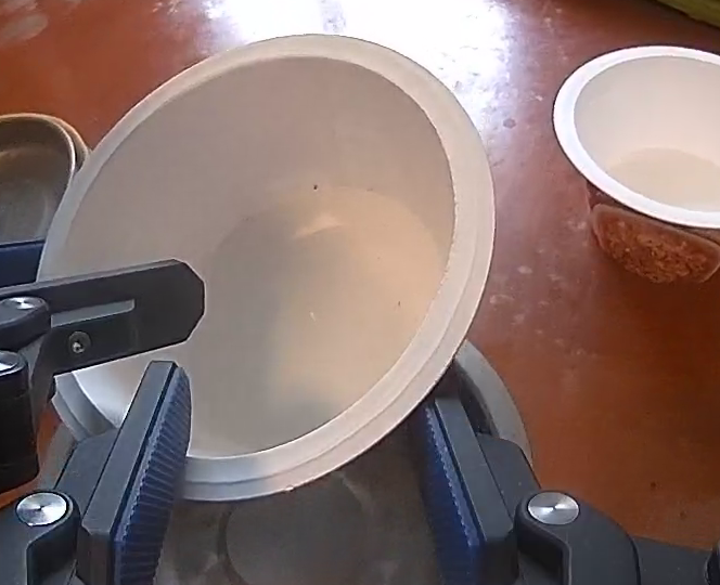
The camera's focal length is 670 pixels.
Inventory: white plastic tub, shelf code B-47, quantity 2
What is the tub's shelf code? B-47
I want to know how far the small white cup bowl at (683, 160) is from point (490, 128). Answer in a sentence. A string stretched from the small white cup bowl at (683, 160) to point (490, 128) would measure 99 millimeters.
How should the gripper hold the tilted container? Gently, without crushing its sides.
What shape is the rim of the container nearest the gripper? Its rim is round.
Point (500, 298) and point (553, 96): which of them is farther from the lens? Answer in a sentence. Comparing how far point (500, 298) and point (553, 96) are from the camera, the farther is point (553, 96).
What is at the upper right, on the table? It is a white bowl-like tub with a reddish-brown patch on its outside.
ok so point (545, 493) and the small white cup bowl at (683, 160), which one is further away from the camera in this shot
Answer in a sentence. Comparing how far point (545, 493) and the small white cup bowl at (683, 160) are from the camera, the farther is the small white cup bowl at (683, 160).
